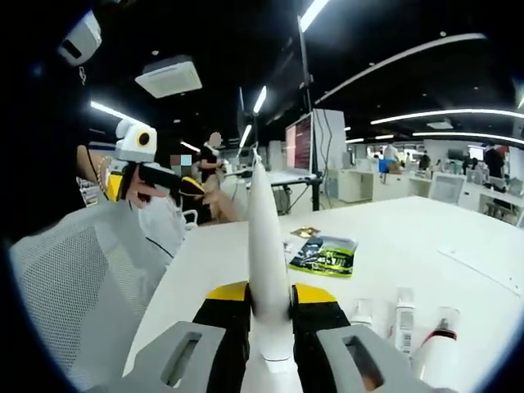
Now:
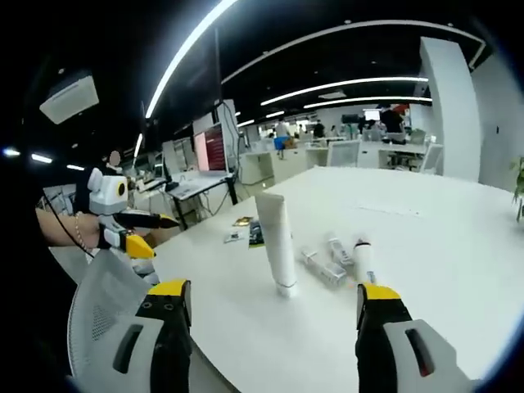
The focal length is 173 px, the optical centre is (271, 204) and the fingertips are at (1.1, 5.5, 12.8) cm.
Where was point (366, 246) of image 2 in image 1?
[449, 339]
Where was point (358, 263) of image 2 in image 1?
[421, 363]
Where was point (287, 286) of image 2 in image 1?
[270, 360]
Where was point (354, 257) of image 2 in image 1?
[420, 352]
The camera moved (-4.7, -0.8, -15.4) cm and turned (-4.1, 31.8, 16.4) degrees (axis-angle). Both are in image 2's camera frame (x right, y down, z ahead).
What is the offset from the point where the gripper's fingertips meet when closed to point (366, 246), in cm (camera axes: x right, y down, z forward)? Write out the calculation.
Same point in image 1: (449, 339)
Lens distortion: too large to triangulate
Estimated depth ≈ 29.5 cm
Right of the camera ≈ 18.4 cm
Down from the camera ≈ 8.1 cm
From the fingertips = (right, down, depth) - fingertips = (18.4, 8.1, 29.5) - (1.1, 5.5, 12.8) = (17.3, 2.6, 16.7) cm
If I closed now, would that point be between the fingertips? no
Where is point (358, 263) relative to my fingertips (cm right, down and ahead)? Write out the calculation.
Same point in image 1: (421, 363)
Lens distortion: too large to triangulate
Estimated depth ≈ 26.9 cm
Right of the camera ≈ 15.4 cm
Down from the camera ≈ 10.5 cm
From the fingertips = (right, down, depth) - fingertips = (15.4, 10.5, 26.9) - (1.1, 5.5, 12.8) = (14.3, 5.0, 14.1) cm
If I closed now, would that point be between the fingertips? no
